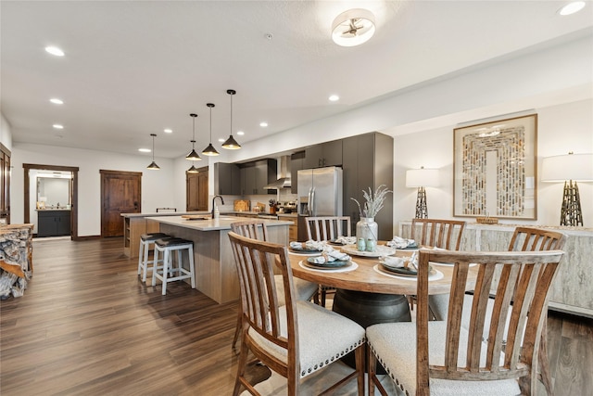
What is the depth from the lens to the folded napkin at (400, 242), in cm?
205.7
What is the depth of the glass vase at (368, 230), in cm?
187.8
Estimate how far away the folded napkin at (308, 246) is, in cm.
200.2
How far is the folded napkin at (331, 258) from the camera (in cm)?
153.5
